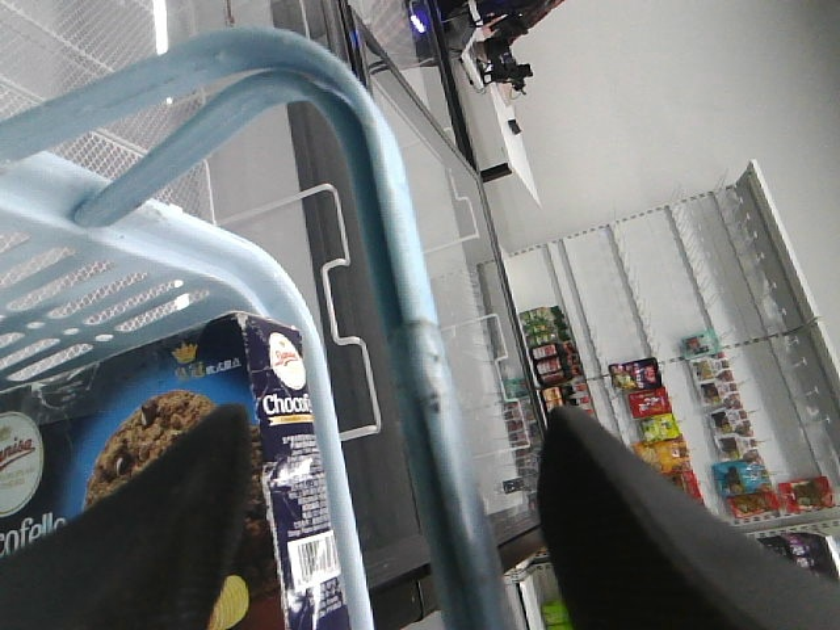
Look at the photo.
Q1. How far left or right of the fingertips is the blue handle at [305, 72] in meters?
A1. 0.019 m to the left.

Q2. Range to the blue handle at [305, 72] in meters?
A2. 0.126 m.

